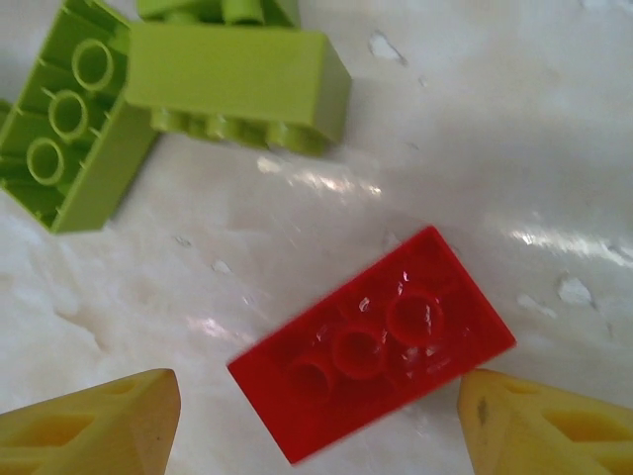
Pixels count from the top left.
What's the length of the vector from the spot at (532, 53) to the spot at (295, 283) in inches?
3 inches
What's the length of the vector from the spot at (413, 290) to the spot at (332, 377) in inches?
1 inch
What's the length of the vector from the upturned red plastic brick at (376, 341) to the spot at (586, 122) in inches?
3 inches
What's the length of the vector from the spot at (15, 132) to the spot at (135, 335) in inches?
3 inches
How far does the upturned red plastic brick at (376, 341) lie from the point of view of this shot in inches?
4 inches
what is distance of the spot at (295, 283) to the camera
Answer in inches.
5 inches
